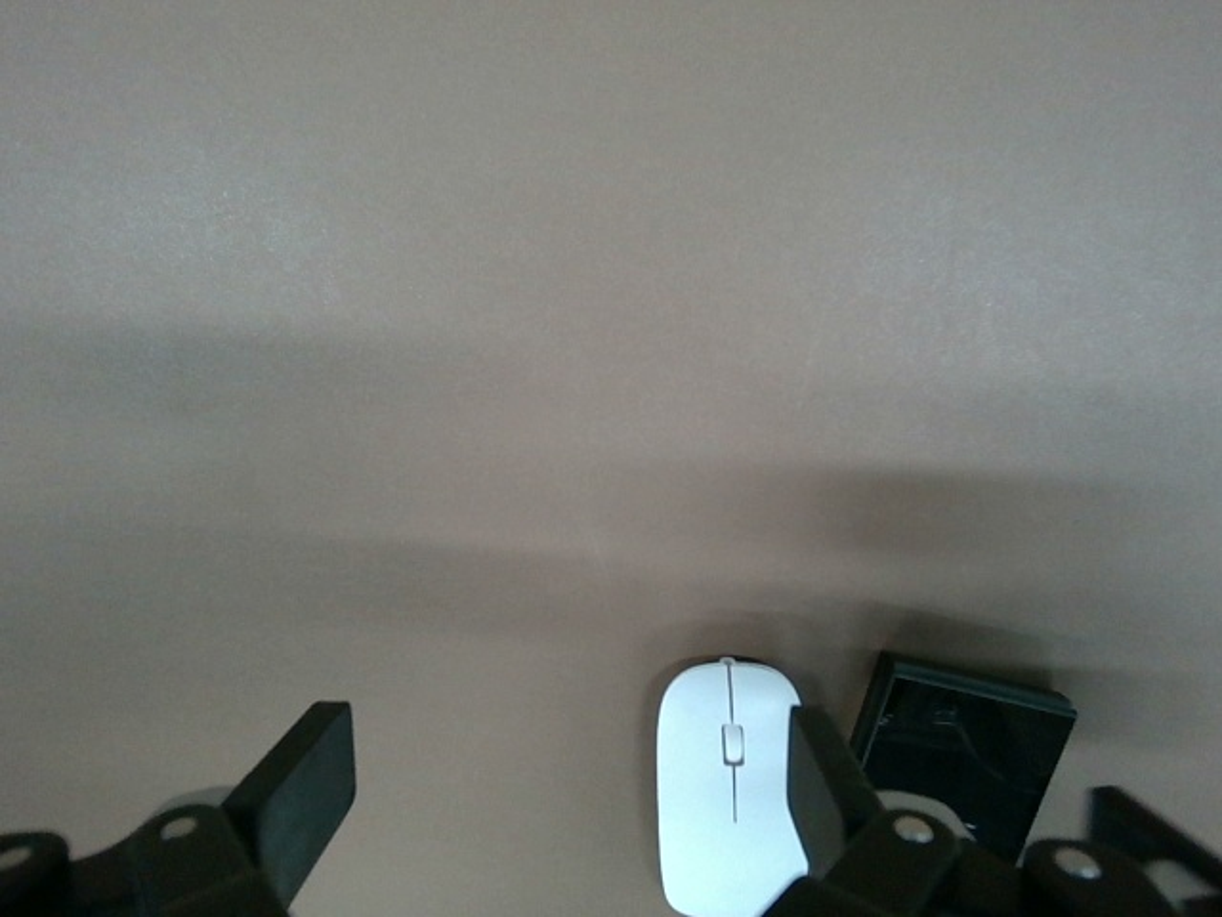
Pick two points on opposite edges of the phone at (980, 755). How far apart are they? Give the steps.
Real span ≈ 7.2 cm
Endpoints: (863, 707), (1046, 783)
Apparent span = √((1046 − 863)² + (783 − 707)²) = 198 px
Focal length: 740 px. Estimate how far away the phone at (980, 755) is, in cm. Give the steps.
Depth = focal length × real span ÷ apparent span = 740 × 7.2 ÷ 198 = 26.9 cm
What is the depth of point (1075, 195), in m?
0.25
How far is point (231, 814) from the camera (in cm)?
11.3
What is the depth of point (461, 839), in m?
0.31
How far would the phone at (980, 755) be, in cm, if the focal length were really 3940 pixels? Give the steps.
Depth = focal length × real span ÷ apparent span = 3940 × 7.2 ÷ 198 = 143.3 cm
